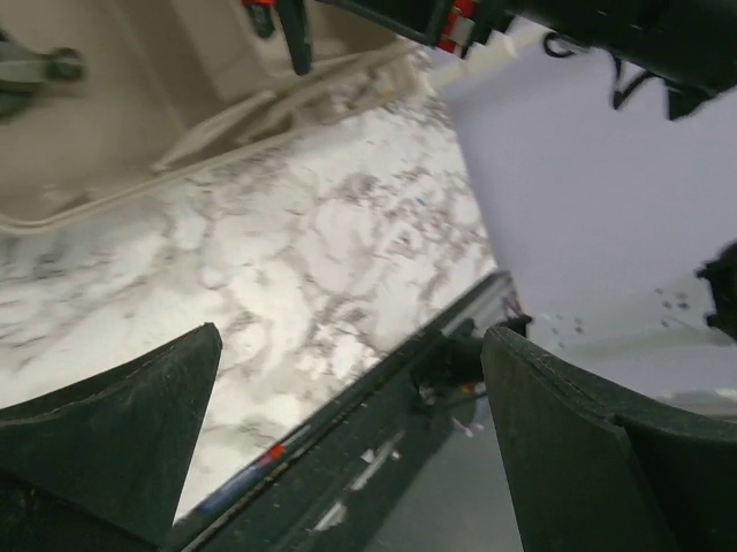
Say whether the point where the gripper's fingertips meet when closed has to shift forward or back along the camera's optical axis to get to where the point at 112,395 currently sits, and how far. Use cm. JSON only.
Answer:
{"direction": "back", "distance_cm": 6.1}

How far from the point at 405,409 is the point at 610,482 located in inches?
19.61

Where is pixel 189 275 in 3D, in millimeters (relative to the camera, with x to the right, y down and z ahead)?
(-148, -5, 364)

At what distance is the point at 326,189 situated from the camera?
51.7 centimetres

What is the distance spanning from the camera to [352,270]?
52.8 centimetres

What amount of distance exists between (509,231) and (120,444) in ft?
2.75

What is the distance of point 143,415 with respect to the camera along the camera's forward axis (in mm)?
98

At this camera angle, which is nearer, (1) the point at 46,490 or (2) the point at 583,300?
(1) the point at 46,490

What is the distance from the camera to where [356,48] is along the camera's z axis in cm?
35.9

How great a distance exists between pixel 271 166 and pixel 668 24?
0.36 meters

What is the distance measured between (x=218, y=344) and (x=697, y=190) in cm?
77.4

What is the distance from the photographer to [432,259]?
679mm

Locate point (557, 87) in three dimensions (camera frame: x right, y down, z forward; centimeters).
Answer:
(30.7, -32.0, 73.8)

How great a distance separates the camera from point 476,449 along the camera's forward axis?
67.0cm

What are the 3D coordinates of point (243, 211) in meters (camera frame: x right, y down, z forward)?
(-0.119, -0.066, 0.419)

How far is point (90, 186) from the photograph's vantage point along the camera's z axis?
0.32 meters

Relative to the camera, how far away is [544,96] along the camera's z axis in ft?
2.47

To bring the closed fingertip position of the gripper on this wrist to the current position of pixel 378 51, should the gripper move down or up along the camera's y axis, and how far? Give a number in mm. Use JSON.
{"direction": "up", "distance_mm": 182}

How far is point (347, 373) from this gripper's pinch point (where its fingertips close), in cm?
34.8

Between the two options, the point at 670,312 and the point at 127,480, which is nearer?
the point at 127,480

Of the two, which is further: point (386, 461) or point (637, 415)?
point (386, 461)

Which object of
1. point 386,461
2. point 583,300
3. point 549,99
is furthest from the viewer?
point 583,300

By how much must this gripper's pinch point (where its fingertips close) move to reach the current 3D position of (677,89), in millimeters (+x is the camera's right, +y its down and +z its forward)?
(144, -106, 52)

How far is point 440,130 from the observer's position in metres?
0.79

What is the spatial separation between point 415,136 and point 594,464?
0.69 m

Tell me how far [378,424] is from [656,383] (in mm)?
538

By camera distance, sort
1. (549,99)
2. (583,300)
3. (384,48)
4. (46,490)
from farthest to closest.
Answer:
(583,300) > (549,99) > (384,48) > (46,490)
